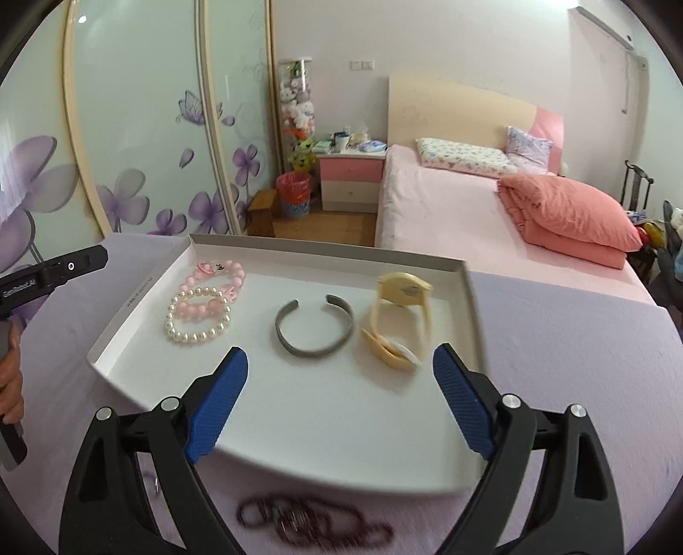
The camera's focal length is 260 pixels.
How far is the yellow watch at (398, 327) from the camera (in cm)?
21.0
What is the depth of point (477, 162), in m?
1.36
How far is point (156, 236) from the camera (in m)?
0.37
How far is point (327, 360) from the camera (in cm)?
20.3
